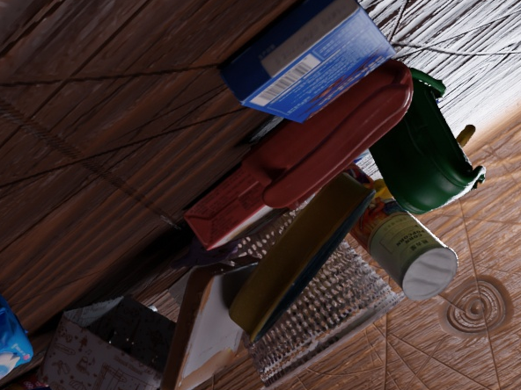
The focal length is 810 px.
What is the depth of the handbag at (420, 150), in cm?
77.9
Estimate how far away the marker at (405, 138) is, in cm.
102.8
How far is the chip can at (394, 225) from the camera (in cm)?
96.1
